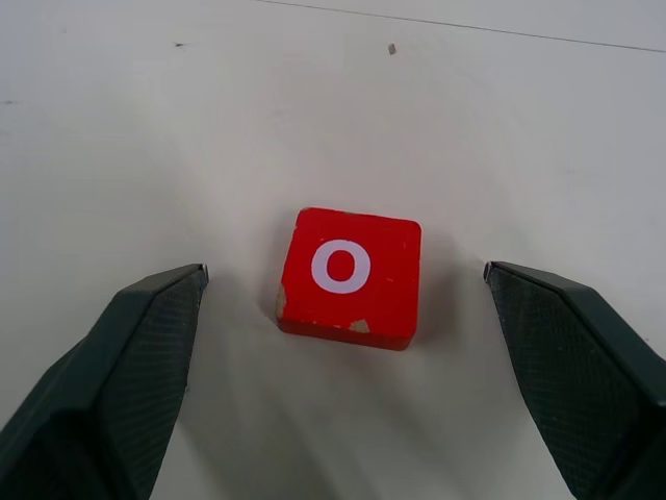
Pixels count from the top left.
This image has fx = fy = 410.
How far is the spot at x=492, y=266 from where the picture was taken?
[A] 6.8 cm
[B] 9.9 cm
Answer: [B] 9.9 cm
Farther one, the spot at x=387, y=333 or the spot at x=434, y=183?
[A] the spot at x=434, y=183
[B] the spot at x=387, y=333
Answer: [A] the spot at x=434, y=183
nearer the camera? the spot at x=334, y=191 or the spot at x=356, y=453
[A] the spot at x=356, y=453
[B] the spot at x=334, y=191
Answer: [A] the spot at x=356, y=453
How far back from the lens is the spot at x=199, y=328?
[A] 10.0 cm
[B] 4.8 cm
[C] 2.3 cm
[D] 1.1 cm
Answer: [A] 10.0 cm
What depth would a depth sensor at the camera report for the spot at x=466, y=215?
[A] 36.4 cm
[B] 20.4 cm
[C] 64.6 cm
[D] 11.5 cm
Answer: [D] 11.5 cm
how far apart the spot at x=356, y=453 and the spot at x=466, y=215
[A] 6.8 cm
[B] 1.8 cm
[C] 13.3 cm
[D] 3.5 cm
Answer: [A] 6.8 cm
